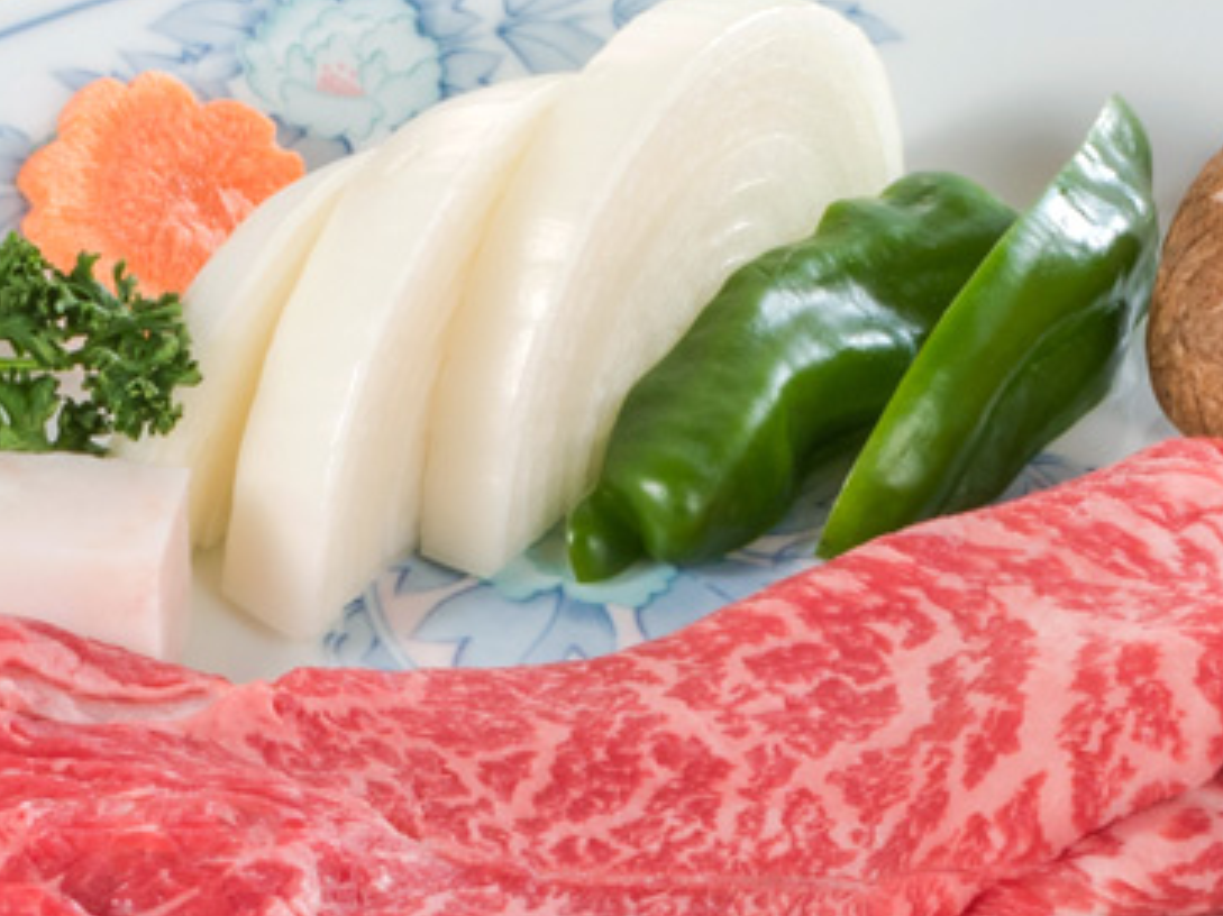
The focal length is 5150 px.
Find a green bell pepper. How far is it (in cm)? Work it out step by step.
Location: (1015, 345)
Endpoints: (837, 553), (1150, 156)
Apparent size = sqrt((1150 - 837)^2 + (553 - 156)^2) = 506 px
Physical size: about 6.2 cm
Depth = focal length * physical size / apparent size = 5150 * 6.2 / 506 = 63.1 cm
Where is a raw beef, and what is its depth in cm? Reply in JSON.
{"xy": [635, 766], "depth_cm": 56.9}
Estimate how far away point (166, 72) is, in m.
0.670
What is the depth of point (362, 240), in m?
0.620
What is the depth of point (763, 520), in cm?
62.7
